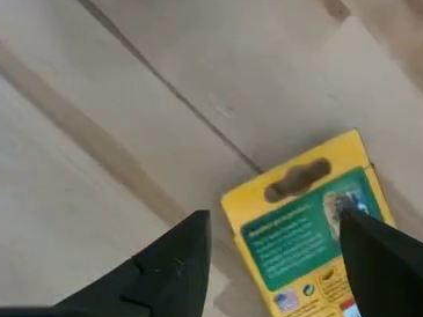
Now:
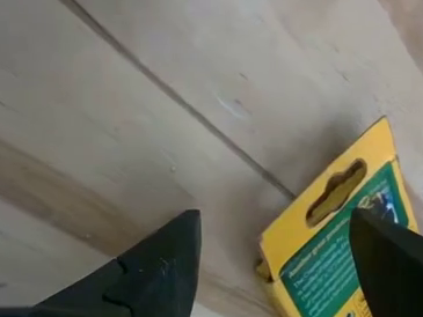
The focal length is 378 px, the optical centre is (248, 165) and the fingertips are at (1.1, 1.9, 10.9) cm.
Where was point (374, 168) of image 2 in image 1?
[342, 169]
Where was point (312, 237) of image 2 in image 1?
[271, 210]
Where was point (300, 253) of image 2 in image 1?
[260, 220]
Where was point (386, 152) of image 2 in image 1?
[357, 158]
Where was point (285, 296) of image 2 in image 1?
[245, 250]
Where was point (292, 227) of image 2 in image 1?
[251, 198]
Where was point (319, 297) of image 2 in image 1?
[277, 261]
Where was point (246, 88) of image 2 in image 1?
[238, 99]
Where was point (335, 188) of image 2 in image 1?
[296, 176]
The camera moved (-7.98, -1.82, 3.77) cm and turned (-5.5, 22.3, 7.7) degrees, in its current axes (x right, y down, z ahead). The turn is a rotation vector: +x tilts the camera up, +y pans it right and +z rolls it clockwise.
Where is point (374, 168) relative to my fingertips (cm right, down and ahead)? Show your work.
In image 1: (342, 169)
Lens distortion: small
With the camera's turn undone = (342, 169) rotated by (5.5, -22.3, -7.7) degrees = (190, 130)
Shift in x = 190 - 374 = -184 px
Pixels from centre = 190 - 248 = -58 px
Depth = (focal length · move right - pixels from centre · move ahead) / shift = (378 · (-7.98) - (-58) · 3.77) / (-184) = (-3016.44 - (-218.66)) / (-184) = -2797.78 / (-184) = 15.2 cm
Right of the camera = (x - centre x) · depth / focal length = (374 - 248) · 15.2 / 378 = 5.1 cm
Down from the camera = (y - centre y) · depth / focal length = (168 - 165) · 15.2 / 378 = 0.1 cm
From the fingertips = (right, down, depth) - fingertips = (5.1, 0.1, 15.2) - (1.1, 1.9, 10.9) = (4.0, -1.8, 4.3) cm
Between the fingers? no
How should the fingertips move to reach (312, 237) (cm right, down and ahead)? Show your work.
In image 1: (271, 210)
Lens distortion: small
With the camera's turn undone = (271, 210) rotated by (5.5, -22.3, -7.7) degrees = (124, 181)
Shift in x = 124 - 312 = -188 px
Pixels from centre = 124 - 248 = -124 px
Depth = (focal length · move right - pixels from centre · move ahead) / shift = (378 · (-7.98) - (-124) · 3.77) / (-188) = (-3016.44 - (-467.48)) / (-188) = -2548.96 / (-188) = 13.6 cm
Right of the camera = (x - centre x) · depth / focal length = (312 - 248) · 13.6 / 378 = 2.3 cm
Down from the camera = (y - centre y) · depth / focal length = (237 - 165) · 13.6 / 378 = 2.6 cm
From the fingertips = (right, down, depth) - fingertips = (2.3, 2.6, 13.6) - (1.1, 1.9, 10.9) = (1.2, 0.7, 2.7) cm
Between the fingers? no
